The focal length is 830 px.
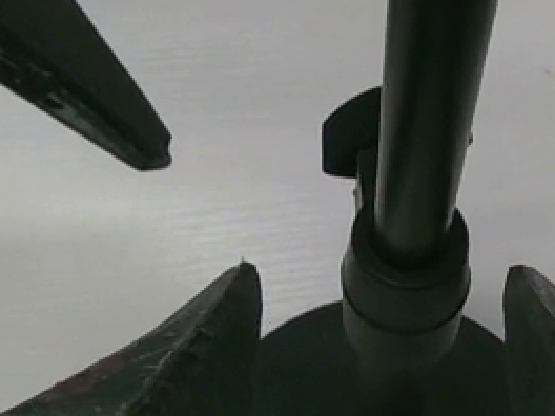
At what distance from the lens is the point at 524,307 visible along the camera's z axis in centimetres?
12.6

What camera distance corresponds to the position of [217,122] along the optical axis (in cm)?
33.4

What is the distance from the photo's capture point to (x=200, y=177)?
320 millimetres

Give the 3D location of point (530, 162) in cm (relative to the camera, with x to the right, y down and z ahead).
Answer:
(9.8, -1.7, 30.9)

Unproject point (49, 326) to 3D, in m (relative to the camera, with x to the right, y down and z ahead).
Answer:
(-0.076, 0.040, 0.294)

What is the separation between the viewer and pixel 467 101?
0.095 meters

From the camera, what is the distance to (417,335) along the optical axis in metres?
0.137

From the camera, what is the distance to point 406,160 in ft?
0.345

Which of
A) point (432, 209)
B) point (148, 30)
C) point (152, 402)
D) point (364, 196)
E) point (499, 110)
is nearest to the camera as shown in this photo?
point (152, 402)

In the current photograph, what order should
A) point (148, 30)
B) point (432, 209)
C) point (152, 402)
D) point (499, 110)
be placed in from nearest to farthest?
point (152, 402)
point (432, 209)
point (499, 110)
point (148, 30)

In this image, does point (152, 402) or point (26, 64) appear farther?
point (26, 64)

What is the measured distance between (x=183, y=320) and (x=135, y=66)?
0.249 metres

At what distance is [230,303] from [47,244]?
200 millimetres

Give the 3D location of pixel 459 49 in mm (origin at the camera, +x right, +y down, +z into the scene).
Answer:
(19, -17, 86)

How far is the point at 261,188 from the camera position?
12.41 inches

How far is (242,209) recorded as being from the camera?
1.020 feet

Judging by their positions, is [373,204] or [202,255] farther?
[202,255]

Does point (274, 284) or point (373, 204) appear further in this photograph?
point (274, 284)

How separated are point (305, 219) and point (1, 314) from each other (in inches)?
4.28

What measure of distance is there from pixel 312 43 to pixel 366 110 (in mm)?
210

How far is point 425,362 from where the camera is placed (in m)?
0.149

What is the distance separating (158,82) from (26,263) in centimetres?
9.0

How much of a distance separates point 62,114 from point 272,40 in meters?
0.217
